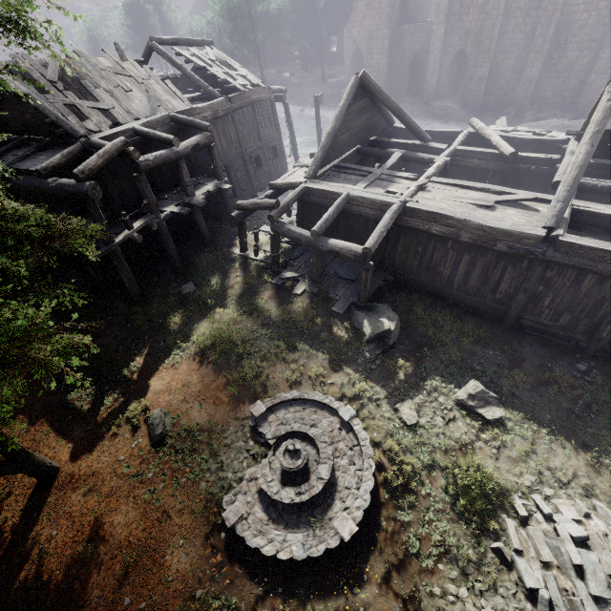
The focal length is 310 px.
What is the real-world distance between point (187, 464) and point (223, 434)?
1212mm

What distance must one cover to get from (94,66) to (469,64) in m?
33.0

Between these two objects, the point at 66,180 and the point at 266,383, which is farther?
the point at 66,180

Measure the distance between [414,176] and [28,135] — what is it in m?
17.8

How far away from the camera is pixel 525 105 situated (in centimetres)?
2914

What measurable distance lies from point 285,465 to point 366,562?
2720 millimetres

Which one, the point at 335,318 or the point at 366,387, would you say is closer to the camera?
the point at 366,387

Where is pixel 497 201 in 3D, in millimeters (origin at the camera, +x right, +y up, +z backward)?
(6833, 3679, -10852)

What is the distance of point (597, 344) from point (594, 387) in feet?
4.93

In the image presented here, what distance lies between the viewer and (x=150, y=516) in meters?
7.93

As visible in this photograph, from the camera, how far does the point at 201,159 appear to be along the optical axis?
17.7 meters

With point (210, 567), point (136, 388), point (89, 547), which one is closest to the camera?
point (210, 567)

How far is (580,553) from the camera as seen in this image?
639cm

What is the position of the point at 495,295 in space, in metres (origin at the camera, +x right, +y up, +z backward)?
(6.86, 0.36, -11.01)

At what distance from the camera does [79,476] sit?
8.74m

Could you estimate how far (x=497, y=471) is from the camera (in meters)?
8.04

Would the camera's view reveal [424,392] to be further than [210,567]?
Yes

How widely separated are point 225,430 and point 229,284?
6956 millimetres

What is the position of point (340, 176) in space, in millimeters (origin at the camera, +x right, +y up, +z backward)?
(1608, 5968, -14094)

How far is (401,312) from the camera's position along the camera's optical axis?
474 inches

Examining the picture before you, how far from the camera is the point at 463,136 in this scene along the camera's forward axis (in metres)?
15.5

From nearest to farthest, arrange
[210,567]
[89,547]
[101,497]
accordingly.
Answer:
[210,567]
[89,547]
[101,497]

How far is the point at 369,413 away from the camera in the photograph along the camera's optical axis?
9.41m
